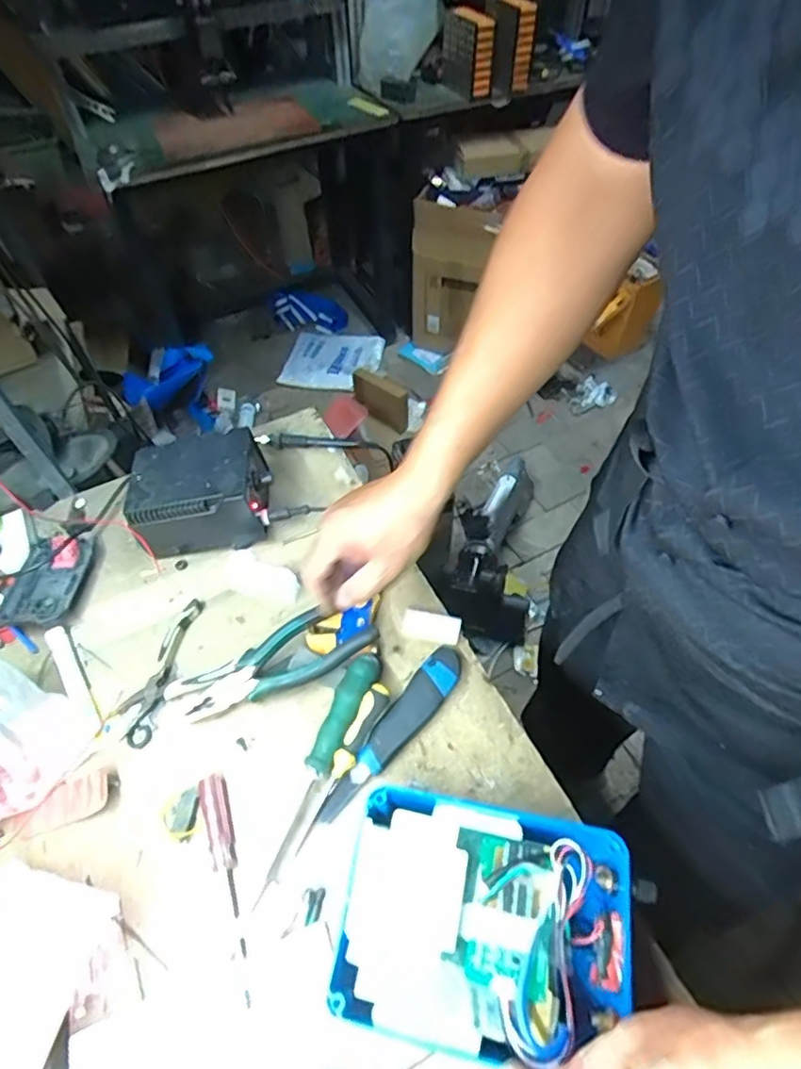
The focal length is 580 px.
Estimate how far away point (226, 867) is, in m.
0.472
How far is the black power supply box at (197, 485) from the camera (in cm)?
68.3
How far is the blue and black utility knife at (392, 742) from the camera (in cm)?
54.6
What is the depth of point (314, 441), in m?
0.770
